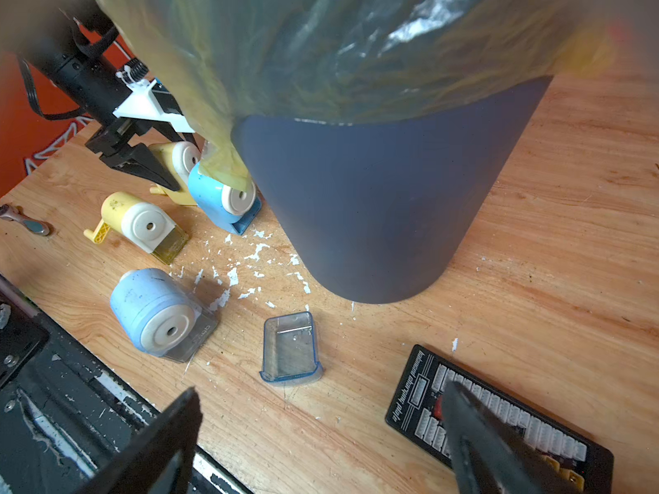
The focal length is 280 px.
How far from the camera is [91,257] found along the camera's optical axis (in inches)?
15.78

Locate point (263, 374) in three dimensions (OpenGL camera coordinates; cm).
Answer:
(-6.2, -11.1, -25.9)

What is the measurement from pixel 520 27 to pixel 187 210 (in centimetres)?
43.0

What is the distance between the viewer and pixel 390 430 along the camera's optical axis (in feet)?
0.80

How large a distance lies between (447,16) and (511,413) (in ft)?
0.85

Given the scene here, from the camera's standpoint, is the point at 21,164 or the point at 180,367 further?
the point at 21,164

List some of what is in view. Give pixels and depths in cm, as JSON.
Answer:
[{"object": "black board", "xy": [515, 418], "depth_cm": 22.2}, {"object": "bin", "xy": [363, 193], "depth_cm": 14.7}, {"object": "pale blue sharpener", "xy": [157, 312], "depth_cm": 23.7}]

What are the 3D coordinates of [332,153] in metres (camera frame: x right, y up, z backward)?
(0.001, 0.040, -0.126)

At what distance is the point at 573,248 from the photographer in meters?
0.30

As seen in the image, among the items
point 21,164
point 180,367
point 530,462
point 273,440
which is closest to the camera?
point 530,462

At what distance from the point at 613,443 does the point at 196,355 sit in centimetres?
37.3

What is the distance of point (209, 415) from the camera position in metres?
0.27

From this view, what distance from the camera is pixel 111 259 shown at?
39.2cm

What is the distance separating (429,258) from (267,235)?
0.713 feet

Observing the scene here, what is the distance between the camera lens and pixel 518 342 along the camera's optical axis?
0.26 meters

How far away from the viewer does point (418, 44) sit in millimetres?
83

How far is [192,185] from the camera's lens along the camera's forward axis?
0.33 metres
